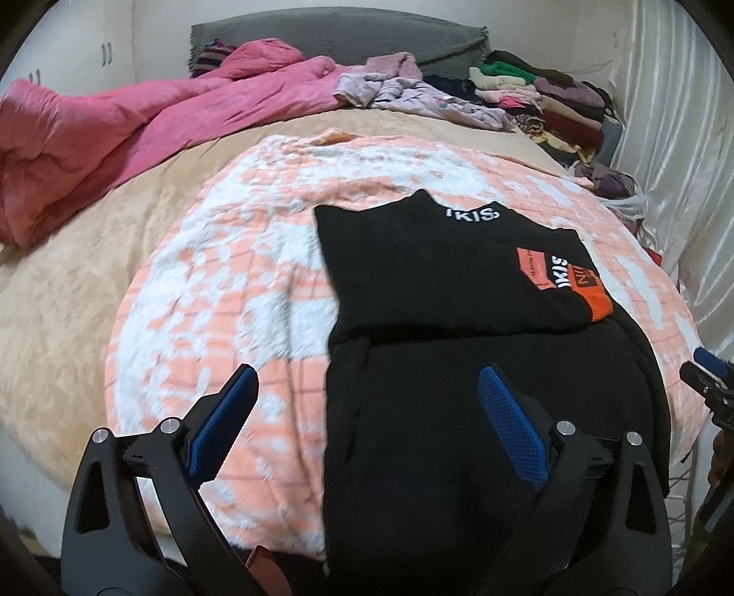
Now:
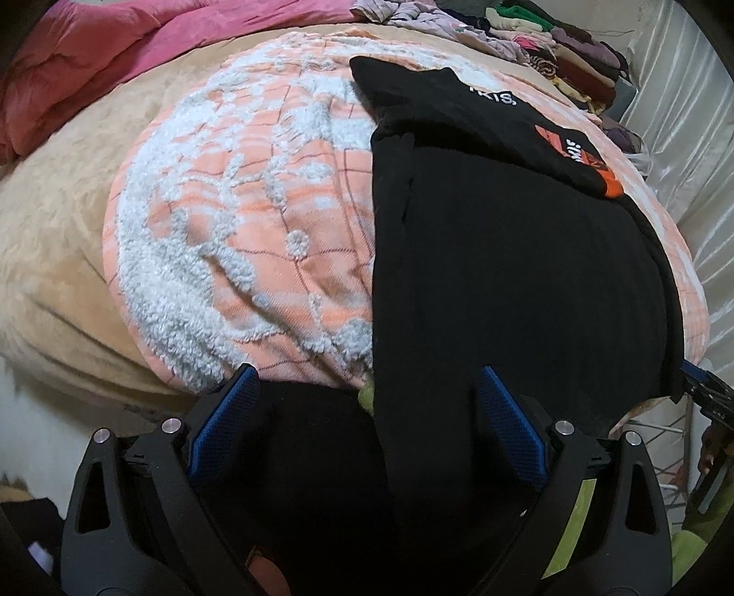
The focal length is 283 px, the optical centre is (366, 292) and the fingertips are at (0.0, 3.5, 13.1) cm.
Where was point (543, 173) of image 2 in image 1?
[516, 334]
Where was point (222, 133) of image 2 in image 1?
[192, 323]
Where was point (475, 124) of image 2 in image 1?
[438, 303]
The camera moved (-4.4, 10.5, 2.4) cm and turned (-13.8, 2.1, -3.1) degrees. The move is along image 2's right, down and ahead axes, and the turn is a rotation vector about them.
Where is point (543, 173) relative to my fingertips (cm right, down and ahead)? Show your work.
In image 1: (516, 334)
Lens distortion: too large to triangulate
Depth ≈ 22.0 cm
Right of the camera ≈ 17.3 cm
Down from the camera ≈ -11.6 cm
From the fingertips = (right, down, depth) - fingertips = (17.3, -11.6, 22.0) - (0.0, 3.5, 13.1) = (17.3, -15.1, 8.9) cm
Is that point where the fingertips would close? no
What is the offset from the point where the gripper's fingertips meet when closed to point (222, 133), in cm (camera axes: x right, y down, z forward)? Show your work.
In image 1: (192, 323)
Lens distortion: too large to triangulate
Depth ≈ 19.3 cm
Right of the camera ≈ -12.5 cm
Down from the camera ≈ -13.8 cm
From the fingertips = (right, down, depth) - fingertips = (-12.5, -13.8, 19.3) - (0.0, 3.5, 13.1) = (-12.5, -17.3, 6.2) cm
Is that point where the fingertips would close? no
